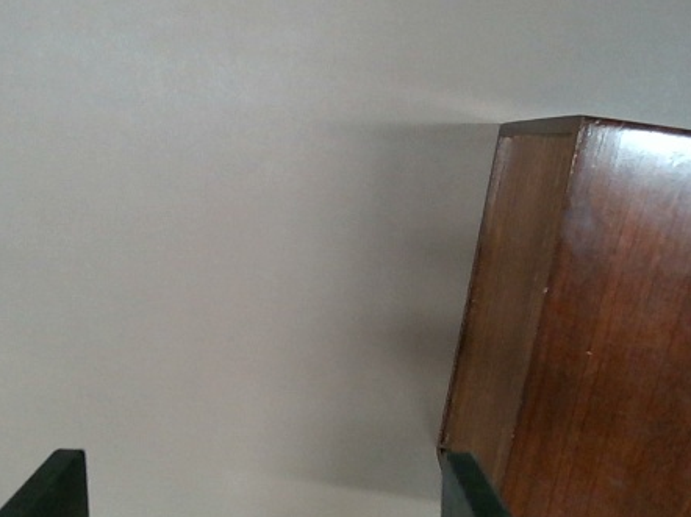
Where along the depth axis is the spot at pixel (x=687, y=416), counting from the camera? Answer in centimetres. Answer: 42.1
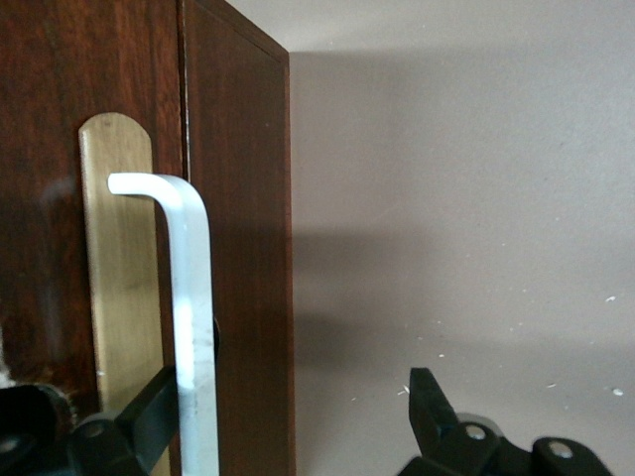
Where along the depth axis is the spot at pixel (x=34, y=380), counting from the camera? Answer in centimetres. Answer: 11.1
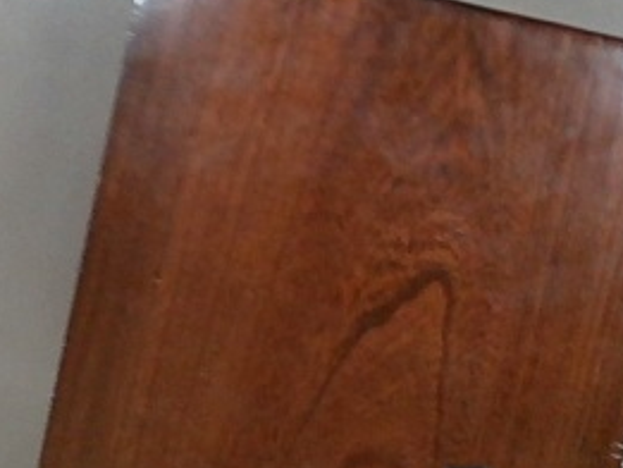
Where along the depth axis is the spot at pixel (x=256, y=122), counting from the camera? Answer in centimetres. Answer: 40.4
